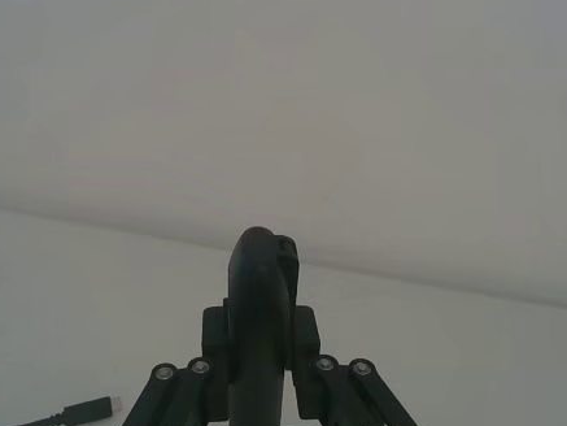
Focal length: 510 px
camera range to the spot at (99,92): 49.2 cm
depth to the spot at (245,360): 15.4 cm
the spot at (380,55) depth value: 40.7 cm
